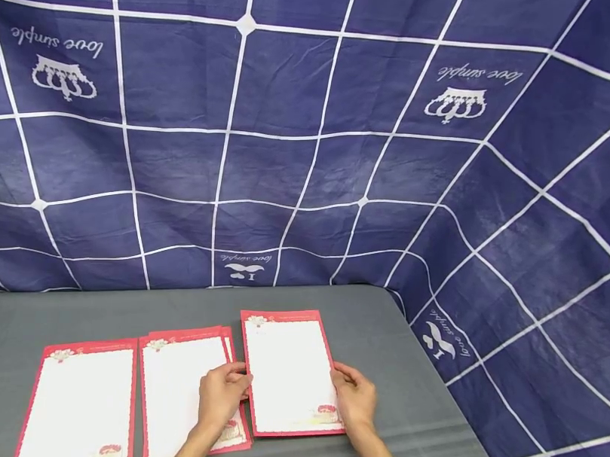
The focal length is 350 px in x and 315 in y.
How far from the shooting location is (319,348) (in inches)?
27.36

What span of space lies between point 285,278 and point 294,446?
384 mm

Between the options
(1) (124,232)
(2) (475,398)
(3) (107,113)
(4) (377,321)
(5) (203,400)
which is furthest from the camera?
(4) (377,321)

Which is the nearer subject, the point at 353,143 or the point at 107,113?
the point at 107,113

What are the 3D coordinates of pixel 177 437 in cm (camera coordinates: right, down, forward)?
(-20.6, 37.7, 53.1)

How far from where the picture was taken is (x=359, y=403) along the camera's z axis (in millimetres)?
570

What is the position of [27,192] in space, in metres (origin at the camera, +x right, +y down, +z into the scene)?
(-0.429, -0.063, 0.476)

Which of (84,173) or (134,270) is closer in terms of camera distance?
(84,173)

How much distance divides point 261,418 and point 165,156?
0.494 meters

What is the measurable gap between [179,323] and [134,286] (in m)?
0.141

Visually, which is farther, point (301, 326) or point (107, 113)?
point (301, 326)

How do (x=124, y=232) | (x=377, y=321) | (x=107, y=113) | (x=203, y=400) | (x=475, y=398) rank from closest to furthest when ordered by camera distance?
1. (x=107, y=113)
2. (x=203, y=400)
3. (x=124, y=232)
4. (x=475, y=398)
5. (x=377, y=321)

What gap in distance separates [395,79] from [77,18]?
453mm

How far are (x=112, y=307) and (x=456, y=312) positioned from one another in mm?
702

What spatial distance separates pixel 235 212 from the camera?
0.650m

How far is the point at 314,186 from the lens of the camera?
635 millimetres

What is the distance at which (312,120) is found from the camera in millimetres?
553

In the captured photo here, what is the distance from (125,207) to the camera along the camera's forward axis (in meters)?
0.606

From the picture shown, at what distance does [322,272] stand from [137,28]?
2.171 feet

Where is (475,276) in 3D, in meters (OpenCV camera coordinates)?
(0.294, 0.095, 0.670)

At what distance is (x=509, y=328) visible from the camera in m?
0.614

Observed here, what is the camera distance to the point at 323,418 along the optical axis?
593 mm

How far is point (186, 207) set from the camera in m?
0.620
